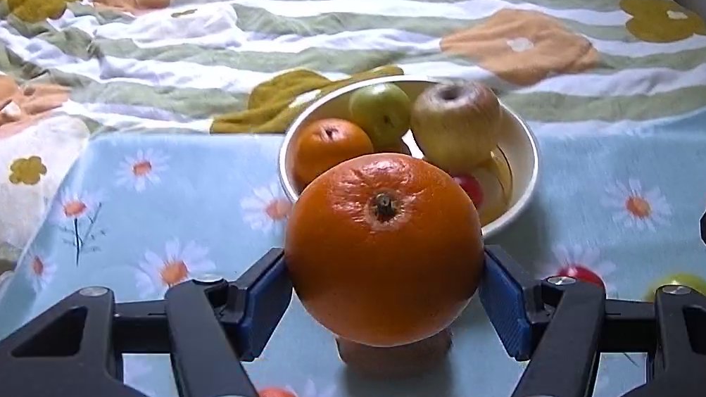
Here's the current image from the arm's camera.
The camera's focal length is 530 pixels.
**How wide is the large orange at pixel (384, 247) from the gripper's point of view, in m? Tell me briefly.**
The large orange at pixel (384, 247) measures 0.051 metres across.

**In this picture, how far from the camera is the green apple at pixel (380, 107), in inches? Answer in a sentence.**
From where the picture was taken, the green apple at pixel (380, 107) is about 16.8 inches away.

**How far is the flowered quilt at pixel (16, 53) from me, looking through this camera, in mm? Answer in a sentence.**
In camera coordinates, the flowered quilt at pixel (16, 53) has a depth of 953 millimetres.

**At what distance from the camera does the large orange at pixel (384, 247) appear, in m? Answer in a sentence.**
The large orange at pixel (384, 247) has a depth from the camera of 0.125 metres.

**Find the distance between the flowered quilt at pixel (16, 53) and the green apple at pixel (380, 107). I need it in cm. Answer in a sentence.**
The direct distance between the flowered quilt at pixel (16, 53) and the green apple at pixel (380, 107) works out to 99.1 centimetres.

